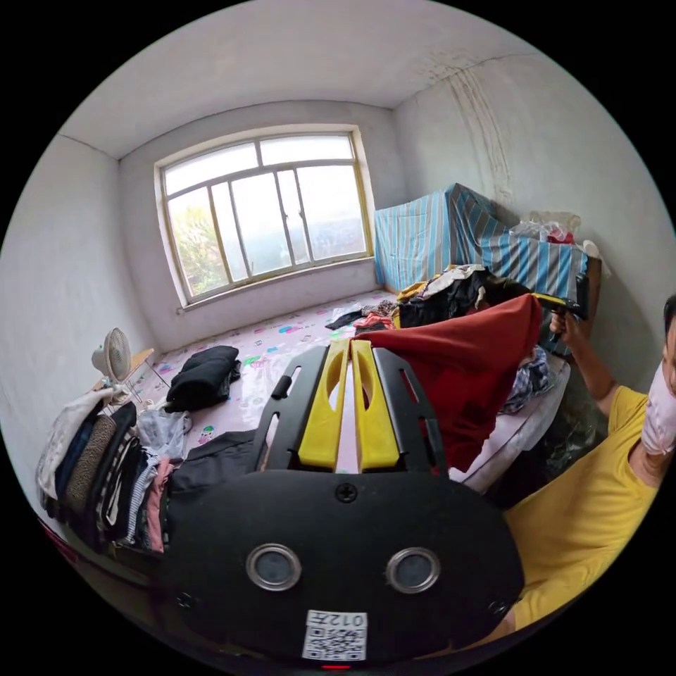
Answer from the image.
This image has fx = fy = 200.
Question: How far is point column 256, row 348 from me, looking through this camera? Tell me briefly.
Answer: Close to 2.0 m.

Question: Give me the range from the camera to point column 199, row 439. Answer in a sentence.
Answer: It's roughly 1.0 m from the lens.

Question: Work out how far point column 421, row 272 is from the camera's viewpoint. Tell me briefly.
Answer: Approximately 2.2 m.

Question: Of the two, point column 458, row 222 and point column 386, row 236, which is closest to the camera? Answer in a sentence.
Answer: Point column 458, row 222 is nearer the lens.

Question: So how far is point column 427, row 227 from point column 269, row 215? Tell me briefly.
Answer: ~2.3 m

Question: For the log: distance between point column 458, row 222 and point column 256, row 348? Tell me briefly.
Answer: 2.4 m or so.

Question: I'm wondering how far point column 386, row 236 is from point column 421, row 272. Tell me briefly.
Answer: 0.9 m

